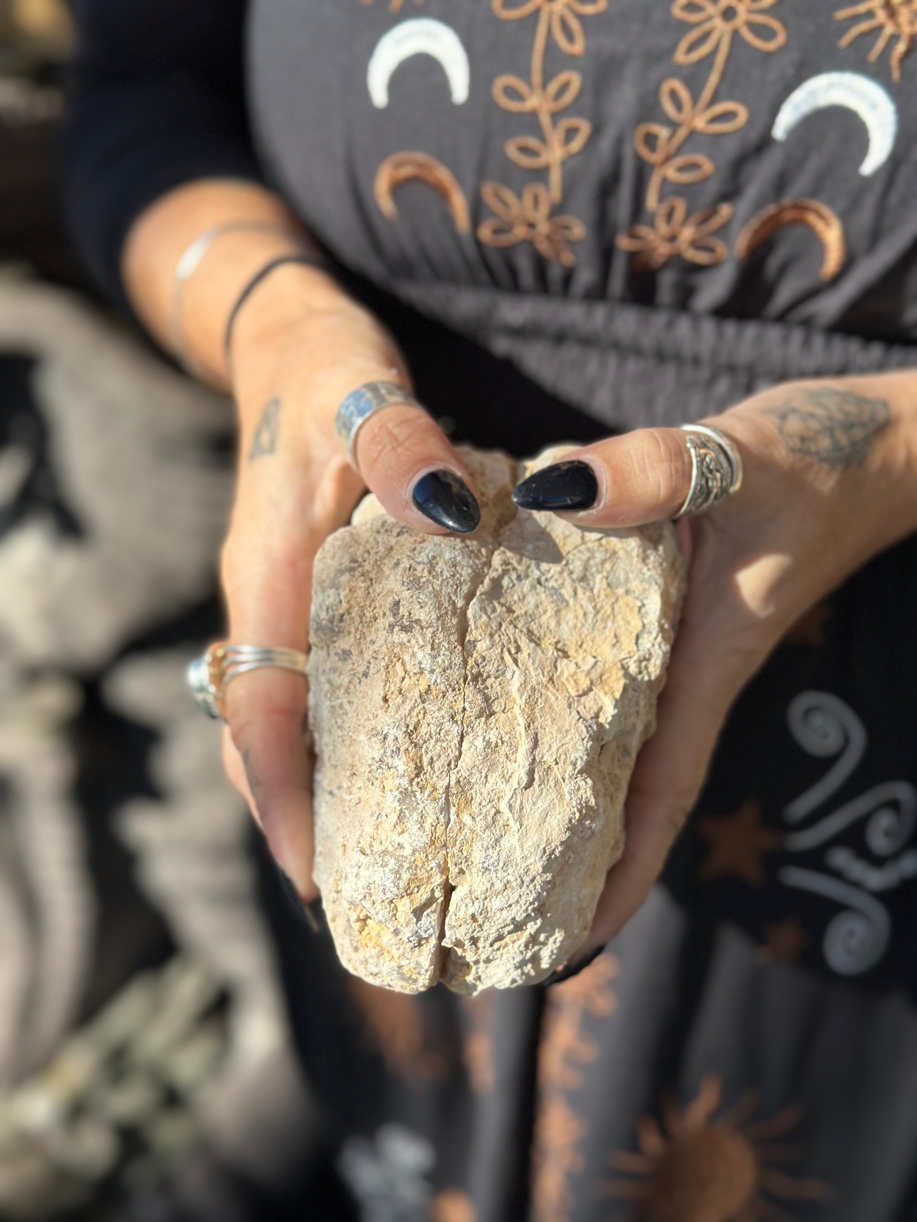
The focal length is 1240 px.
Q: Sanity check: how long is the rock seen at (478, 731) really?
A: Approximately 13.1 cm.
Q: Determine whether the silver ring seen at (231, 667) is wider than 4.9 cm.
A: No.
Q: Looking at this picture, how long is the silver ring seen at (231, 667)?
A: Approximately 3.0 cm.
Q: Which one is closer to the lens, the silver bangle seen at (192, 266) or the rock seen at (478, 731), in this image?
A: The rock.
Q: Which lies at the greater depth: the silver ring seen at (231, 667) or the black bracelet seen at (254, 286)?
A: The black bracelet.
